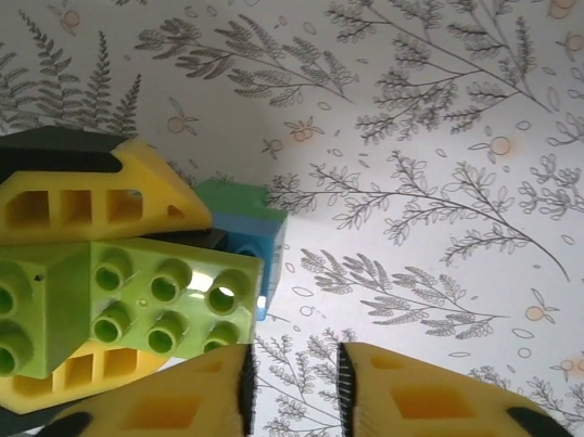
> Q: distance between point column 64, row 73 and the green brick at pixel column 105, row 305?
149 mm
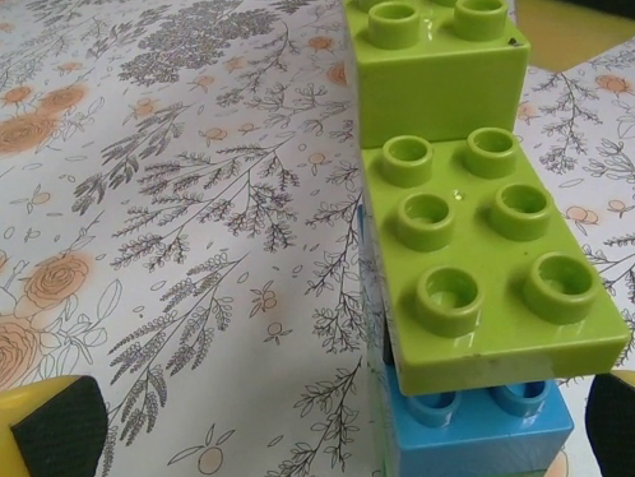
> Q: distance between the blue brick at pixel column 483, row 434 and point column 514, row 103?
60 mm
